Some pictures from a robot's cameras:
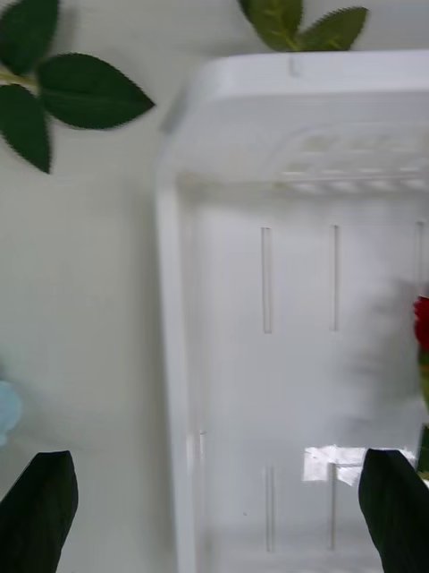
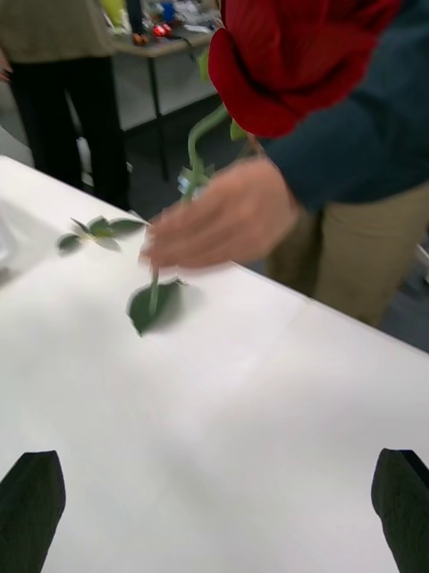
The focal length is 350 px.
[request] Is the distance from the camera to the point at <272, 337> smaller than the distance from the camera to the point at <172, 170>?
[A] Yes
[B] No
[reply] [A]
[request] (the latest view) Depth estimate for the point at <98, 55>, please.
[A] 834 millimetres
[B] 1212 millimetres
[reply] [B]
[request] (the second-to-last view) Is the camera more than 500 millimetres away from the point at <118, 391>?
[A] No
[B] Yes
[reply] [A]
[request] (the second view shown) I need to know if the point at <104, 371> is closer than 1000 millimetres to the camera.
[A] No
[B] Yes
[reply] [B]
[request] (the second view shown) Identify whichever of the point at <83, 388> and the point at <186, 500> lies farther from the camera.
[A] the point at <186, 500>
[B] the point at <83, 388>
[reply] [B]
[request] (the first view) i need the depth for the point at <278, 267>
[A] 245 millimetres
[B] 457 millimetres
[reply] [A]
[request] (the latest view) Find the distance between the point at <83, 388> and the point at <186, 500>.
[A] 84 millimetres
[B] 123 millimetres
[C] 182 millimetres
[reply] [C]
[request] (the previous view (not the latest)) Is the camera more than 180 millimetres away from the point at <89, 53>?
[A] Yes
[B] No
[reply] [A]
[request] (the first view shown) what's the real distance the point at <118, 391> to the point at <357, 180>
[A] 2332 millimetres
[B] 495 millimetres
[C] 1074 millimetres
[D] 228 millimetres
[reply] [D]
